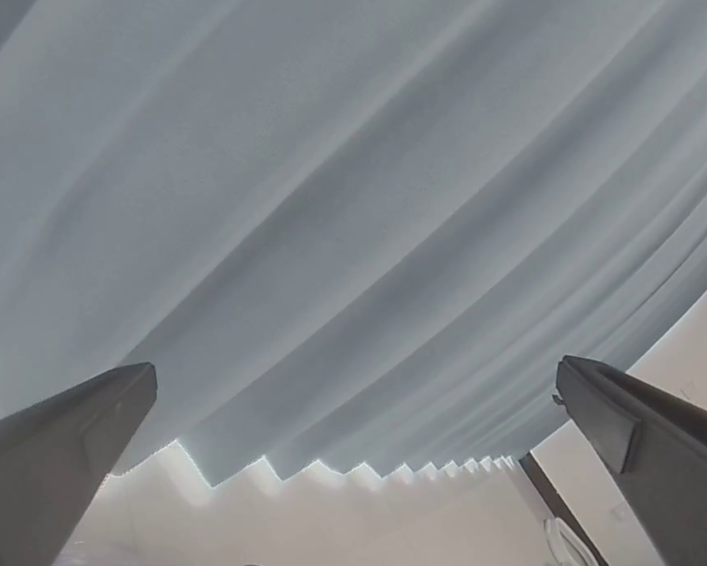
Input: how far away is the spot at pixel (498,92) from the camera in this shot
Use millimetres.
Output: 389 mm.
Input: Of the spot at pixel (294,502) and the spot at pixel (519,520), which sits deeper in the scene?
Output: The spot at pixel (519,520).
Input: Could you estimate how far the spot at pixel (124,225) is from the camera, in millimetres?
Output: 332 mm.
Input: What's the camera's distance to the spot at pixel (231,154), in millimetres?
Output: 308 mm.
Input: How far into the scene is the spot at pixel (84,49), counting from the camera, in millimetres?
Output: 220 mm.
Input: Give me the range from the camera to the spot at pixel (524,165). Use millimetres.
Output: 537 mm.
